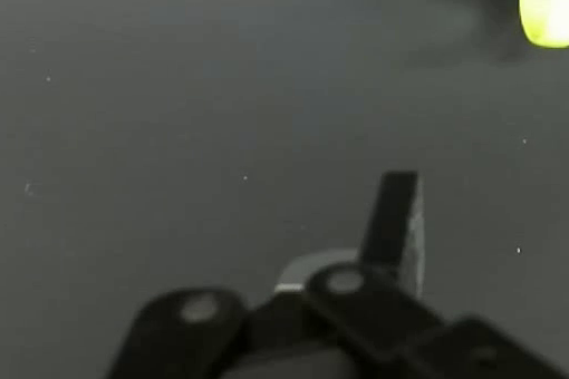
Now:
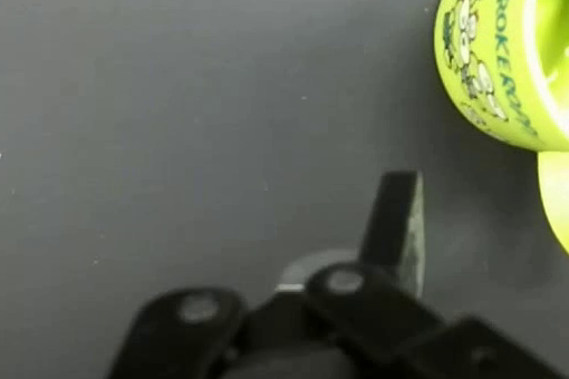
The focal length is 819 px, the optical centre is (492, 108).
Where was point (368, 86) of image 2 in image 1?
out of view
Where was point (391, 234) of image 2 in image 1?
on the gripper
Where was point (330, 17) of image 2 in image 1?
out of view
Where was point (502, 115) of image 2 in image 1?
out of view
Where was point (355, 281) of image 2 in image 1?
on the gripper
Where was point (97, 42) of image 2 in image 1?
out of view
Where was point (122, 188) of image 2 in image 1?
out of view
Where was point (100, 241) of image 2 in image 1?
out of view
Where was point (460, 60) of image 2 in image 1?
out of view
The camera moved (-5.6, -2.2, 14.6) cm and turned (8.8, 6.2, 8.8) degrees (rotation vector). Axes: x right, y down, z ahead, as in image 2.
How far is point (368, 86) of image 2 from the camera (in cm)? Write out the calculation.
Match in image 1: out of view, so can't triangulate
Depth ≈ 30.0 cm
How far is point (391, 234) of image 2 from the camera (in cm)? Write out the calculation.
Match in image 1: it moves with the camera, so can't triangulate
Depth ≈ 13.1 cm
